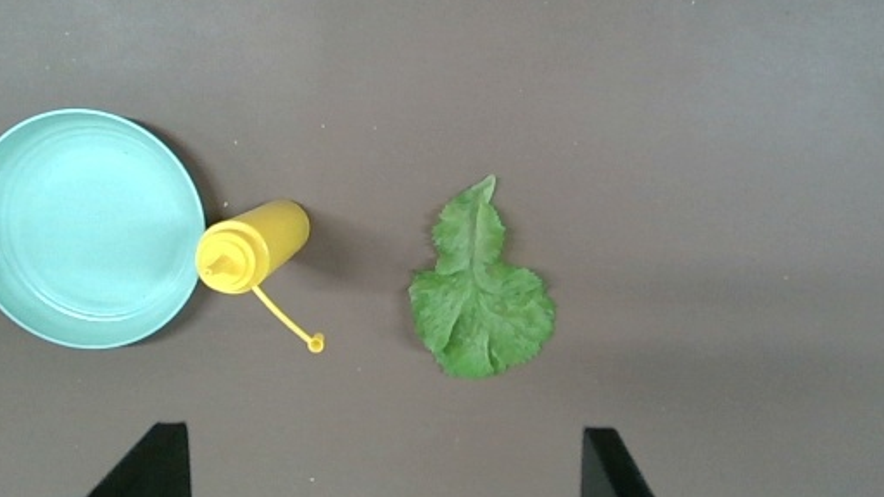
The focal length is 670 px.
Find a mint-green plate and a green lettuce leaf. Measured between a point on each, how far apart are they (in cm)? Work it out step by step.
Mint-green plate: at (83, 221), depth: about 55.9 cm
Green lettuce leaf: at (484, 309), depth: about 56.0 cm
Difference across the image: about 34.5 cm
Depth difference = 56.0 - 55.9 = 0.1 cm
Total distance = sqrt(difference across the image^2 + depth difference^2) = sqrt(34.5^2 + 0.1^2) = 34.5 cm
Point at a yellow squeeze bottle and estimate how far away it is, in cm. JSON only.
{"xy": [242, 249], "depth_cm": 41.3}
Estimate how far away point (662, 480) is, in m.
0.587
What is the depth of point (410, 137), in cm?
55.2
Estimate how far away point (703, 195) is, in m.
0.555
